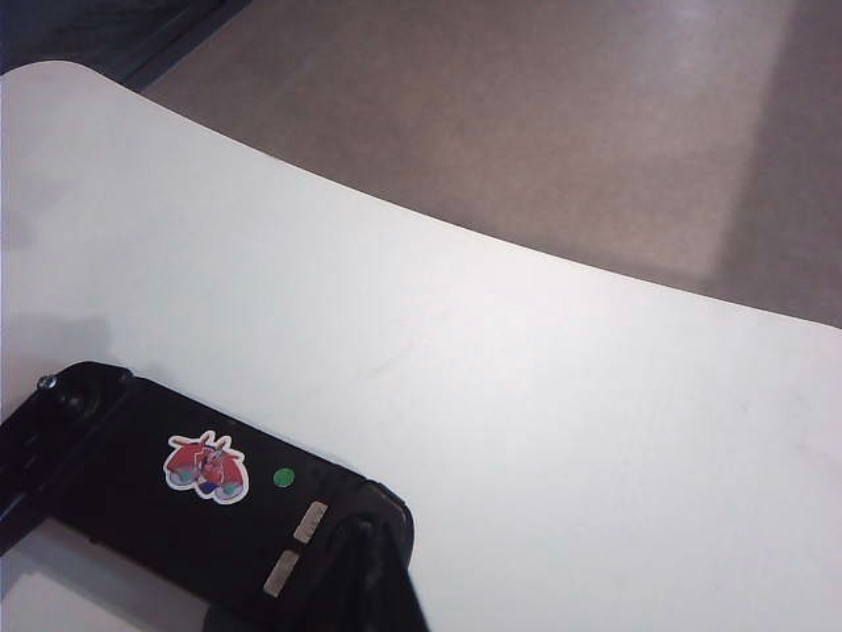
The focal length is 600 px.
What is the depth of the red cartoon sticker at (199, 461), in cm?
31.1
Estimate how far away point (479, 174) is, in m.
1.58
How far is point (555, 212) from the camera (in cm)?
150.8
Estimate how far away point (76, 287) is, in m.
0.39
